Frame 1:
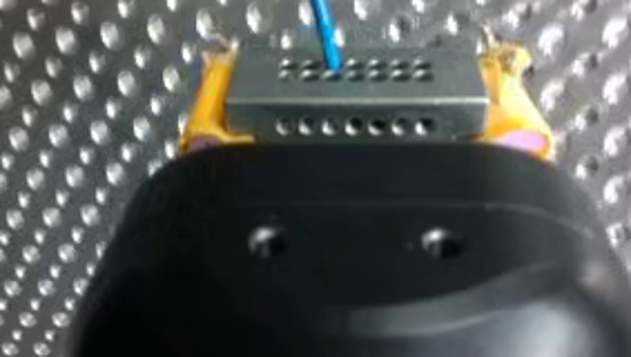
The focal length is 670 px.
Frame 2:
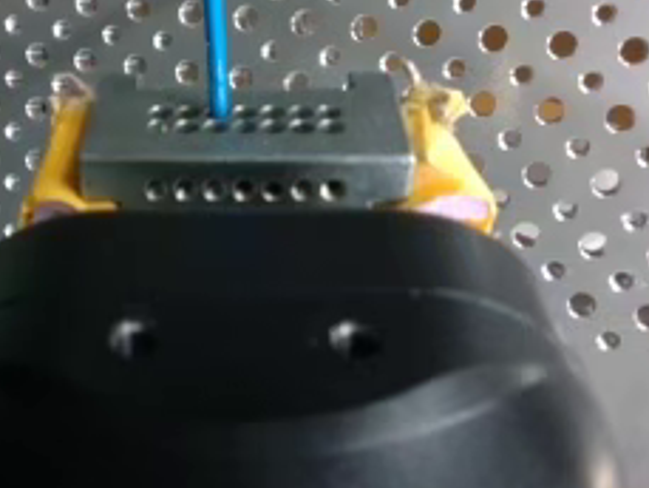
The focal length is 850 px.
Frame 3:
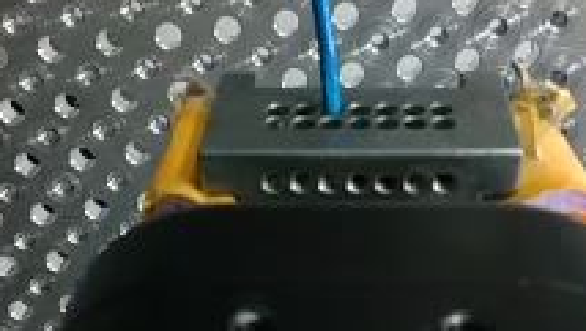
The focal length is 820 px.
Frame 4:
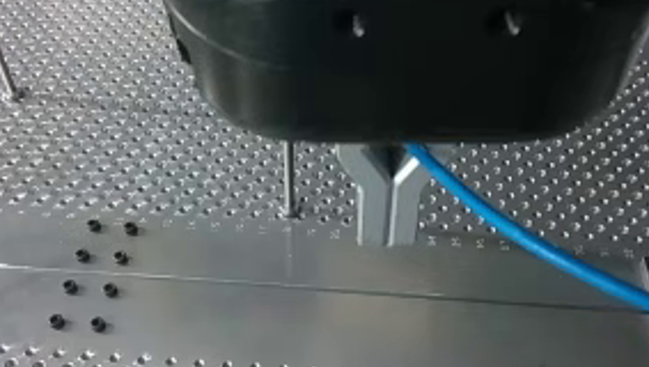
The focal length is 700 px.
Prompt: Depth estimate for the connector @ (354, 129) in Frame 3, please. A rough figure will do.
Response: I'd say 12cm.

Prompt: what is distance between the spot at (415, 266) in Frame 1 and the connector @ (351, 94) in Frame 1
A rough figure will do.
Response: Best guess: 5cm.

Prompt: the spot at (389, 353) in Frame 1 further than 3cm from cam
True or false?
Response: true

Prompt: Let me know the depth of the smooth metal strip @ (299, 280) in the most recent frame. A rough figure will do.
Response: It's roughly 54cm from the lens.

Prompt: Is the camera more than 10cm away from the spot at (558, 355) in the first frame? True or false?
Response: false

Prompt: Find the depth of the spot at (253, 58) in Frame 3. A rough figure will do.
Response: 29cm or so.

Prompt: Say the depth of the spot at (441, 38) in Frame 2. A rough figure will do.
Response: It's 27cm away.

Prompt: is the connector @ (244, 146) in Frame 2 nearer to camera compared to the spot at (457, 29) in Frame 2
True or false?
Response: true

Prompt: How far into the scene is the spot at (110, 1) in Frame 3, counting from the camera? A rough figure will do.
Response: The depth is 28cm.

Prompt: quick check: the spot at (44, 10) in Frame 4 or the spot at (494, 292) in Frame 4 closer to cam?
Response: The spot at (494, 292) in Frame 4 is closest.

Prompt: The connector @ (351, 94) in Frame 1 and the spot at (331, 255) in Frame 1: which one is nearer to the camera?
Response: It looks like the spot at (331, 255) in Frame 1 is nearer.

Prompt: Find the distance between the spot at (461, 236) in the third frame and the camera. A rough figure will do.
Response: Looks like 9cm.

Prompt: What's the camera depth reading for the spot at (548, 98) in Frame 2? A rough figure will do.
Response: Looks like 27cm.

